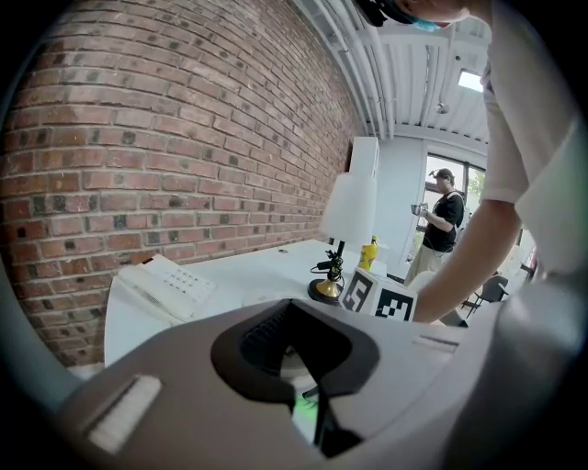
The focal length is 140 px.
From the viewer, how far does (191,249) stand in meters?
0.45

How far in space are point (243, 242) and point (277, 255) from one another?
0.610 feet

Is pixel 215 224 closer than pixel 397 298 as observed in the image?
No

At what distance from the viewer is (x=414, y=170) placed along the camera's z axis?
1.97 meters

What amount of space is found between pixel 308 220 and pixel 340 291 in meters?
0.74

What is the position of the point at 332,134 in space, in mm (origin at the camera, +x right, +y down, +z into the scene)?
(371, -883, 1066)

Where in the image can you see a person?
[447, 220]

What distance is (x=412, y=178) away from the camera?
6.558 feet

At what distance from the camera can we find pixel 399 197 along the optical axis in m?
2.15

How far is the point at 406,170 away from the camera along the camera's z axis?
2043 mm

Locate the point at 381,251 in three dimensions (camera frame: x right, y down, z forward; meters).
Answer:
(1.145, 0.234, 1.558)

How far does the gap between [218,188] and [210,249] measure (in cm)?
24.5

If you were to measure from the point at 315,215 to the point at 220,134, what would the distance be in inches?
37.02

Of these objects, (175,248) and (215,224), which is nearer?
(175,248)

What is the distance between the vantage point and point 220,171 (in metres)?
0.47

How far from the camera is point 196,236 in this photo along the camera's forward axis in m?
0.46

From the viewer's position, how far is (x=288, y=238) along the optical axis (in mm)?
953

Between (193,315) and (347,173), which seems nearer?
(193,315)
